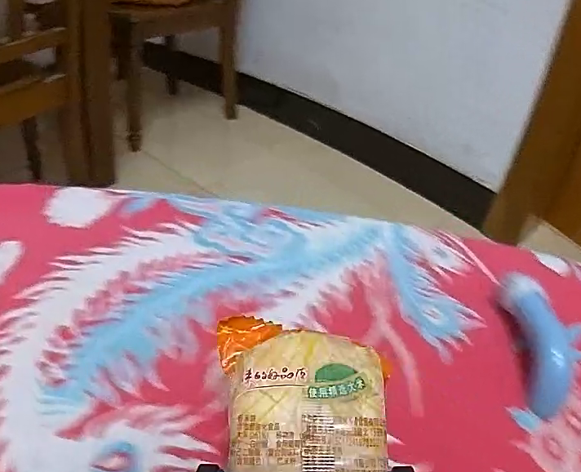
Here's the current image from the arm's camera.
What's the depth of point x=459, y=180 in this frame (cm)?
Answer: The depth is 135.0 cm.
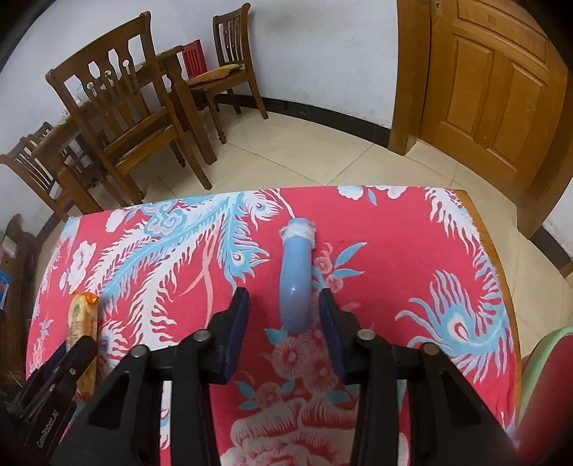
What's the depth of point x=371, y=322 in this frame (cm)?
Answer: The depth is 11.6 cm.
